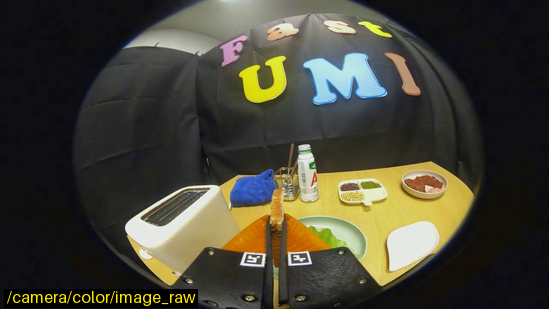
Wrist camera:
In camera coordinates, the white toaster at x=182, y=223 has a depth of 12.4 cm.
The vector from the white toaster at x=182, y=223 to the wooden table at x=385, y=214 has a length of 42.8 cm.
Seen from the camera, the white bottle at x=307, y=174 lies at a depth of 40.5 cm.
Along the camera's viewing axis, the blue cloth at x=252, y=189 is 45.7 cm out.
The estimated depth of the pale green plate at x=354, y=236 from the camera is 21.4 cm.
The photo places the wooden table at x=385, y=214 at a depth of 26.0 cm.
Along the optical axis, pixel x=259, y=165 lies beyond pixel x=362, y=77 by 35.7 cm.
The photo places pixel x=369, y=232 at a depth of 22.2 cm.
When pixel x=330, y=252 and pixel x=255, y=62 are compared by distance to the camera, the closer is pixel x=330, y=252.
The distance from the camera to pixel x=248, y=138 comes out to 78.6 cm.
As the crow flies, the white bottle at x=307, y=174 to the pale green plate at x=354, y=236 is 24.1 cm.
